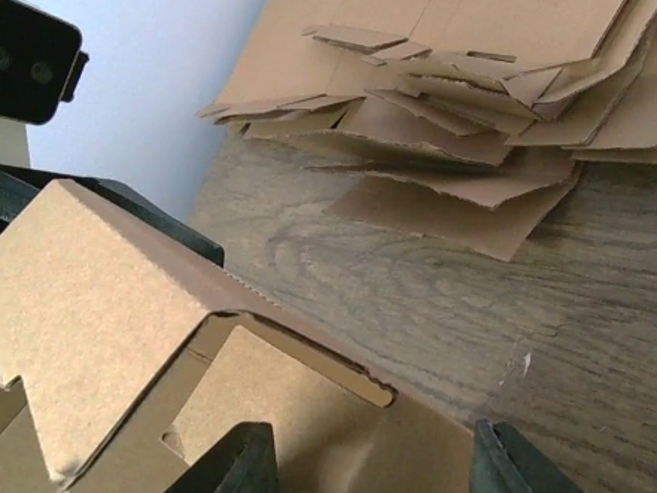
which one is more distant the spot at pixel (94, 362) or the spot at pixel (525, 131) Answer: Between the spot at pixel (94, 362) and the spot at pixel (525, 131), the object deeper in the scene is the spot at pixel (525, 131).
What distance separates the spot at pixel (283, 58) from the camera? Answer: Seen from the camera, the spot at pixel (283, 58) lies at a depth of 64.1 cm.
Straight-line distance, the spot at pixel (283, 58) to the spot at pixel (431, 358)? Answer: A string stretched from the spot at pixel (283, 58) to the spot at pixel (431, 358) would measure 41.8 cm.
